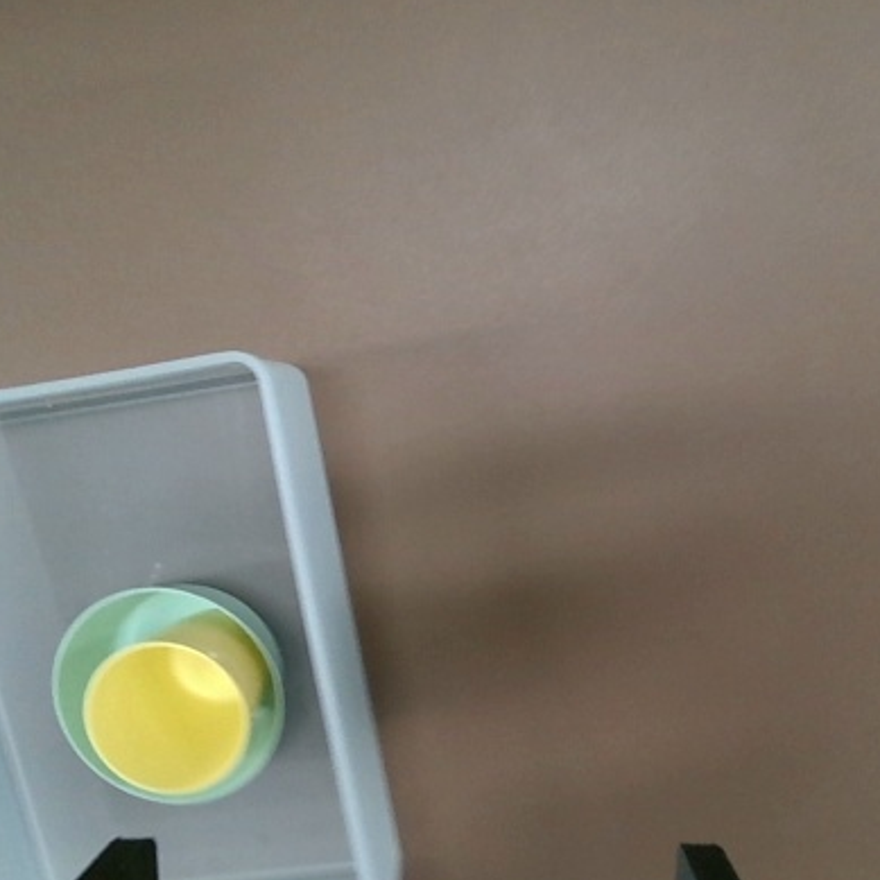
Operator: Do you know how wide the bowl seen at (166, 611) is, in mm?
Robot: 118mm
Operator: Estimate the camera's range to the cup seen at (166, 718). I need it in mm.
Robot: 429mm
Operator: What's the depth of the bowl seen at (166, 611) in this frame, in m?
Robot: 0.471m
